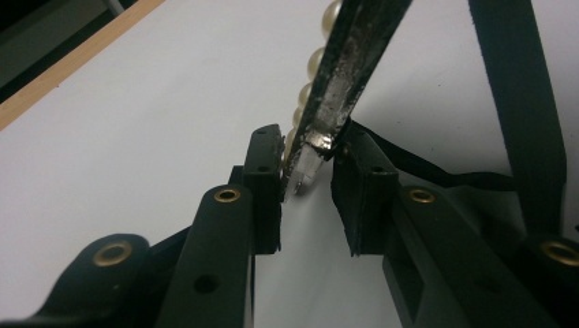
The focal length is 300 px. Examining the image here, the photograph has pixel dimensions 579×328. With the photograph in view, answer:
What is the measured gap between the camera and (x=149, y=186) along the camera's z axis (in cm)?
18.5

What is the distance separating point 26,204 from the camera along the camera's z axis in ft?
0.647

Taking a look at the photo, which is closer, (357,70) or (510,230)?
(357,70)

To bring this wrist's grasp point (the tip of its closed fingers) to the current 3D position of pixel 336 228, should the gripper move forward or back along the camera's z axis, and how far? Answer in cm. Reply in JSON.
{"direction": "forward", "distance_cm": 3.7}

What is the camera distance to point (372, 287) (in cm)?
12.7

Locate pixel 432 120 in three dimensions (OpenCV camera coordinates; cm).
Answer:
(8.3, -2.5, 17.1)

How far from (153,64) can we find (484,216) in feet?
0.914

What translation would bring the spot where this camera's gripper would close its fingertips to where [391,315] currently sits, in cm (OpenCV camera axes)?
(3.6, 6.6, 1.1)

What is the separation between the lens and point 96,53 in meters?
0.339

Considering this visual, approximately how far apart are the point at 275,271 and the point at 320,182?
0.171 ft

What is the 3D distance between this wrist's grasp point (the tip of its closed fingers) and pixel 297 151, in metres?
0.017

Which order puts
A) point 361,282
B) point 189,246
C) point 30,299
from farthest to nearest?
point 30,299 → point 361,282 → point 189,246

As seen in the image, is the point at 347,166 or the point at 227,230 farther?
the point at 347,166

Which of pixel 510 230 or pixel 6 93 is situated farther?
pixel 6 93

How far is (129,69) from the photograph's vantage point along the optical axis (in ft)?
0.904

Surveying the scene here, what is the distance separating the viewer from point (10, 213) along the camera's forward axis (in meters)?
0.195

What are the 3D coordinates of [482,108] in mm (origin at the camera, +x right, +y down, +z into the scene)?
(111, -32, 169)

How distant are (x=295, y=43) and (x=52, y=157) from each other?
20.8cm

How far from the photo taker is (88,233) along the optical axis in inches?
6.80

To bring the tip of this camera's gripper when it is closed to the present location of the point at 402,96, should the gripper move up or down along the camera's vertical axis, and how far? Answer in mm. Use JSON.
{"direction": "up", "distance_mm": 38}

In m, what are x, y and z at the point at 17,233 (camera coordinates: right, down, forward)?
(-0.170, 0.043, 0.184)

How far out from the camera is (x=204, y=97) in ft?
0.745

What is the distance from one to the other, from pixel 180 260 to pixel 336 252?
9.3 cm

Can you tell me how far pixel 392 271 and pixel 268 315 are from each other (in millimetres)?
70

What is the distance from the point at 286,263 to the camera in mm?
140

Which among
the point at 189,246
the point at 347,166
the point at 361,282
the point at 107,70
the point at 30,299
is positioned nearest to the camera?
the point at 189,246
